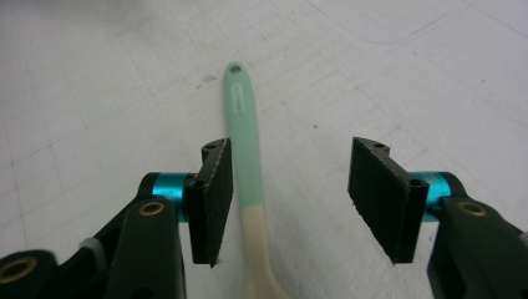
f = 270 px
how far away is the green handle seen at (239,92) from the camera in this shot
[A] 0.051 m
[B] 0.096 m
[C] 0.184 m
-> C
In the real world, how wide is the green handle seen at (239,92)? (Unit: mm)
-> 16 mm
